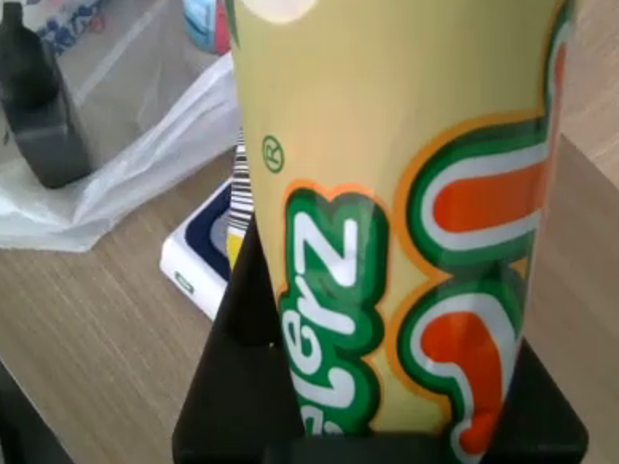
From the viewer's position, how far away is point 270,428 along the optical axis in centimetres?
7.3

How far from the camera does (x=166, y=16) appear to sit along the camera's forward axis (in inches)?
17.60

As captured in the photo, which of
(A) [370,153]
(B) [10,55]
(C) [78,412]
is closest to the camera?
(A) [370,153]

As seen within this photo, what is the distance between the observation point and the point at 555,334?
1.430 ft

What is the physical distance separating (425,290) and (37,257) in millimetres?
373

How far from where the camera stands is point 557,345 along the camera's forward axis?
433 millimetres

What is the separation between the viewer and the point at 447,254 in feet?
0.188

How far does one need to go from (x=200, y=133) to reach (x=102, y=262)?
11.8 centimetres

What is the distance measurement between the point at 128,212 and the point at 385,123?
1.205 feet

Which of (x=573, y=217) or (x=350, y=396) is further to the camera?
(x=573, y=217)

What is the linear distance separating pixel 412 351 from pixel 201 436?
0.032 m

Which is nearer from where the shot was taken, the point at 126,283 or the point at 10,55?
the point at 10,55

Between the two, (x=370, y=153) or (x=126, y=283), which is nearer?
(x=370, y=153)

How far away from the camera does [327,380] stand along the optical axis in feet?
0.219

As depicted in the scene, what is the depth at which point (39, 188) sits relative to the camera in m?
0.335

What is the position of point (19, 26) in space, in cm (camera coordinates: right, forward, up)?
(-16.1, 27.8, 11.4)

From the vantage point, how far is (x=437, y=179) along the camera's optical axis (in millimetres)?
54

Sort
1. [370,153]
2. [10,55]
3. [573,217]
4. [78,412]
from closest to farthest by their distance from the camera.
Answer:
1. [370,153]
2. [10,55]
3. [78,412]
4. [573,217]

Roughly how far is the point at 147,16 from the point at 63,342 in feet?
0.916

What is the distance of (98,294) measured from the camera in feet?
1.214

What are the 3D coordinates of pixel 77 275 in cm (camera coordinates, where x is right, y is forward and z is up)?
(-16.7, 37.1, -3.1)

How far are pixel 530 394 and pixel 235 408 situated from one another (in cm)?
4.3

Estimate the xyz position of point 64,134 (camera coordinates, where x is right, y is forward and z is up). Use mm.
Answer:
(-152, 316, 61)
